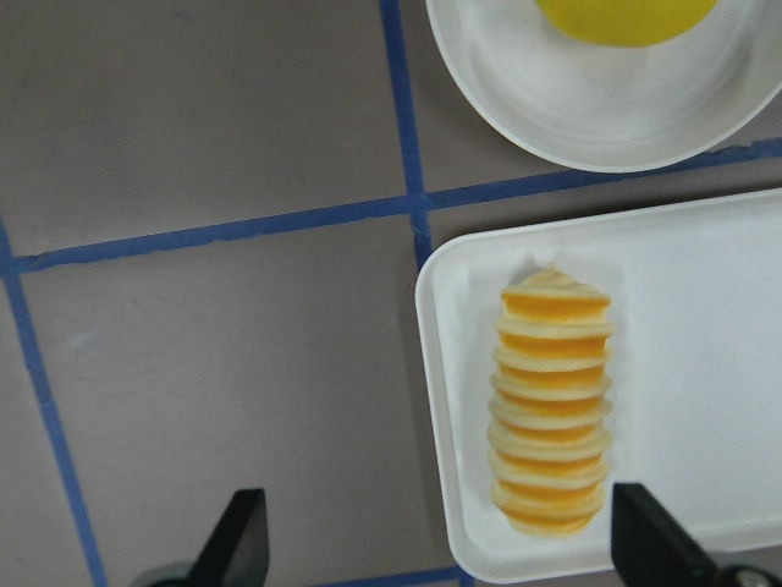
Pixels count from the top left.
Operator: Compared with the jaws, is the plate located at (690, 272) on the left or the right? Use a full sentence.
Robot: Measured against the claw, the plate located at (690, 272) lies right.
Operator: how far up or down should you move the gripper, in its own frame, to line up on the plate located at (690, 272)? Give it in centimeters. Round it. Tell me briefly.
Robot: Shift 5 centimeters up.
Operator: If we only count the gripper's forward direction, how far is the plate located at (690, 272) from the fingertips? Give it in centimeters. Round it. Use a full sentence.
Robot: In the gripper's forward direction, the gap from the tips to the plate located at (690, 272) measures 17 centimeters.
